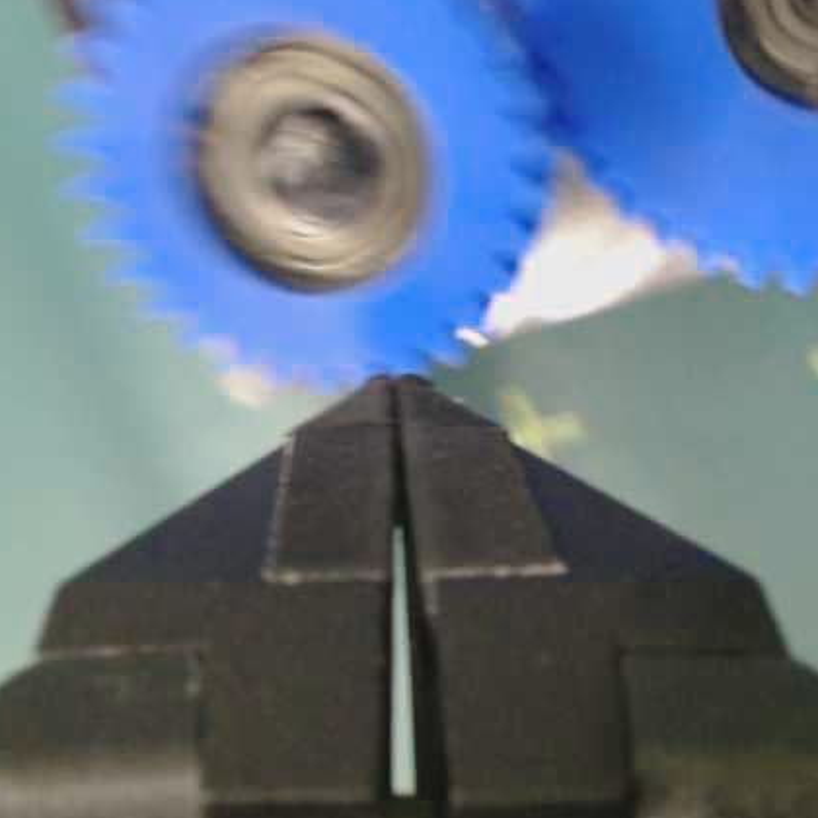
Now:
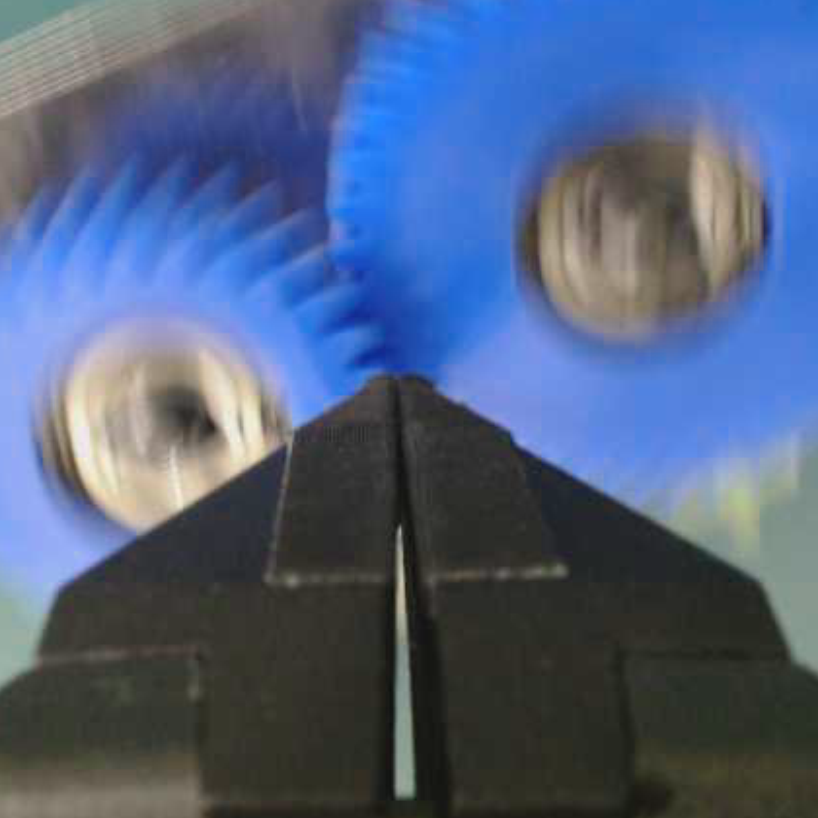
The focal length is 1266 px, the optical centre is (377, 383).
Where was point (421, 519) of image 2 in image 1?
on the gripper
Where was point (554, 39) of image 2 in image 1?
out of view
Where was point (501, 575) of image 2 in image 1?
on the gripper
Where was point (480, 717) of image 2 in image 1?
on the gripper
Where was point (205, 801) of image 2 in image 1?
on the gripper
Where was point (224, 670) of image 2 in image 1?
on the gripper
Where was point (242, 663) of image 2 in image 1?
on the gripper
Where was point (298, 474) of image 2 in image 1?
on the gripper
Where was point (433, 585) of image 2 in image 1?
on the gripper
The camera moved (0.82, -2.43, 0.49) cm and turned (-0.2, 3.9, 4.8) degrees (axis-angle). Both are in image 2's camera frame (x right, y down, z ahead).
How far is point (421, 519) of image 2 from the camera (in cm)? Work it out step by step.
Same point in image 1: it moves with the camera, so can't triangulate
Depth by eye ≈ 11.0 cm
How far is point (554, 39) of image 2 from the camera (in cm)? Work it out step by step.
Same point in image 1: out of view, so can't triangulate
Depth by eye ≈ 15.5 cm
